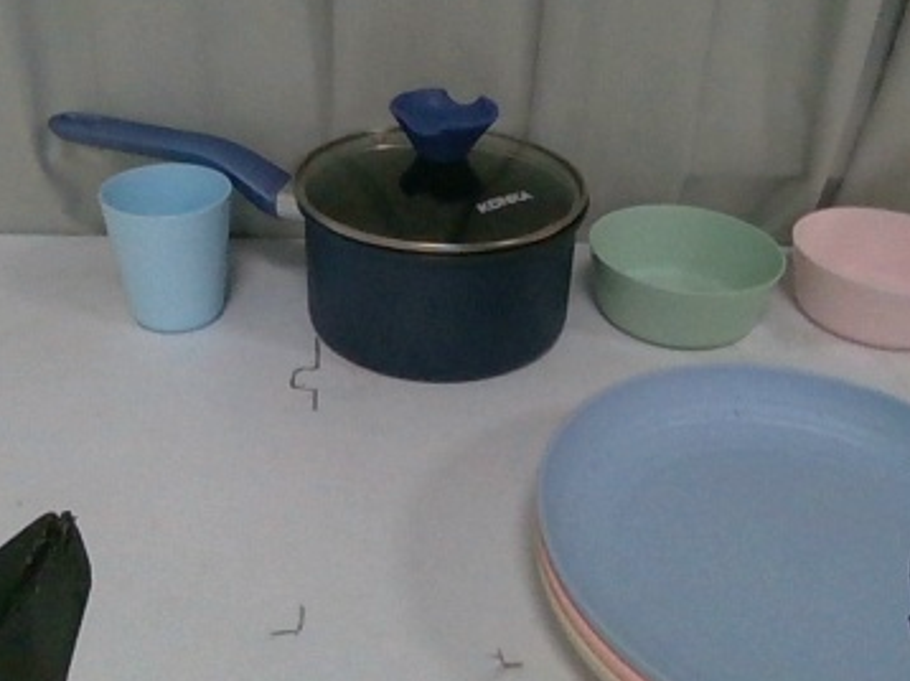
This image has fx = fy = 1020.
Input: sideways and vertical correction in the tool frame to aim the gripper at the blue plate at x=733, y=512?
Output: right by 6.0 inches, then down by 9.6 inches
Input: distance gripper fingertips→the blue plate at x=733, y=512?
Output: 15.8 inches
